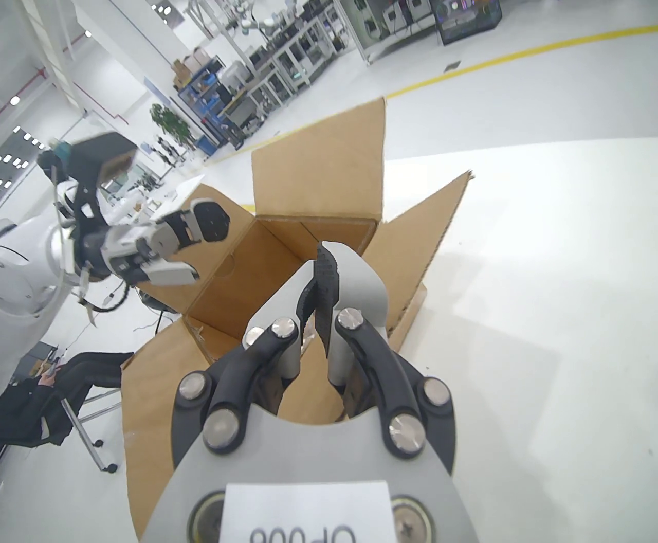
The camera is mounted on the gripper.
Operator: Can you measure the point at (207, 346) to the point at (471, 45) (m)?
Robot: 2.79 metres.
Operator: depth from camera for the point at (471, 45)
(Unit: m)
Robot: 1.85 metres.
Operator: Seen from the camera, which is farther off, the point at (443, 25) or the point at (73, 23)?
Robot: The point at (73, 23).
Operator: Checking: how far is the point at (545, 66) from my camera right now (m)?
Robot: 1.27 metres.
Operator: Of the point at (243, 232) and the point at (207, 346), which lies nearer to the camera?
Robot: The point at (207, 346).
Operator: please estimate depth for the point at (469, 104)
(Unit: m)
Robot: 1.48 metres.
